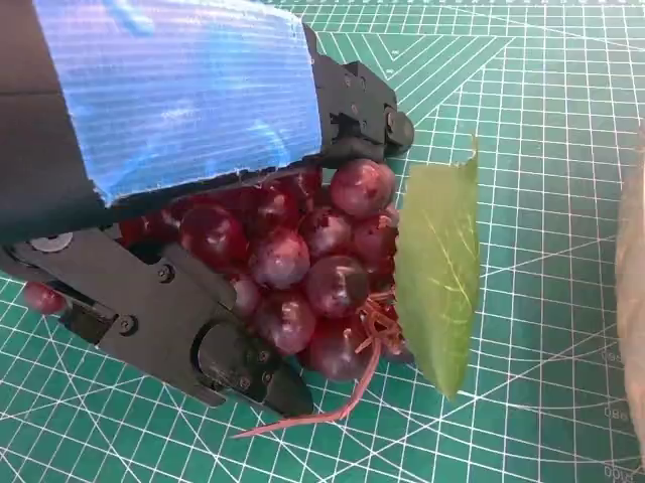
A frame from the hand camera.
- what is distance of point (x=407, y=373) to the camera
In cm, please. Format: JSON
- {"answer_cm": 14.5}
- Estimate the extra distance from the camera to point (x=413, y=89) compared with point (x=401, y=369). In cm, please. Format: JSON
- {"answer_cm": 7.2}
- What is the depth separation between point (x=399, y=372) and point (x=332, y=48), the farther of the two in cm? Format: JSON
- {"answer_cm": 10.4}
